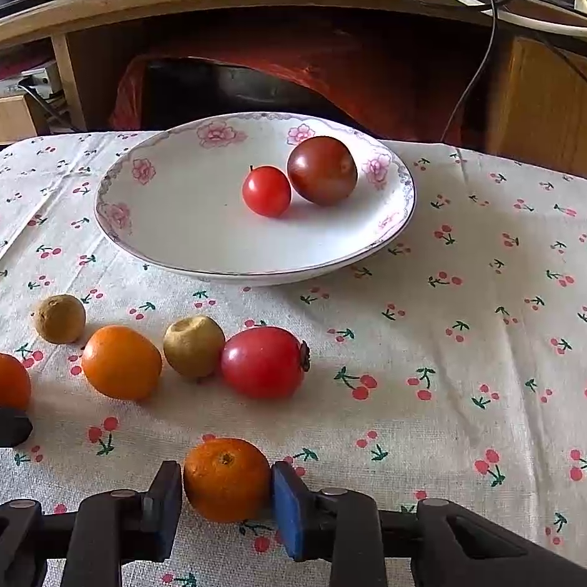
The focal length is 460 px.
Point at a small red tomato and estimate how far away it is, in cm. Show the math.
Position in the image: (266, 191)
Endpoints: (242, 186), (291, 196)
Size in pixels = sqrt((291 - 242)**2 + (196 - 186)**2) = 50 px
Real size ~ 2.8 cm
Distance from the camera = focal length * real size / size in pixels = 460 * 2.8 / 50 = 25.8 cm
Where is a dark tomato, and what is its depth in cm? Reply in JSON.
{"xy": [323, 171], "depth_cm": 24.1}
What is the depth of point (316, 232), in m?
0.25
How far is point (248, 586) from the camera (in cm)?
14.4
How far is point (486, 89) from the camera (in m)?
0.37
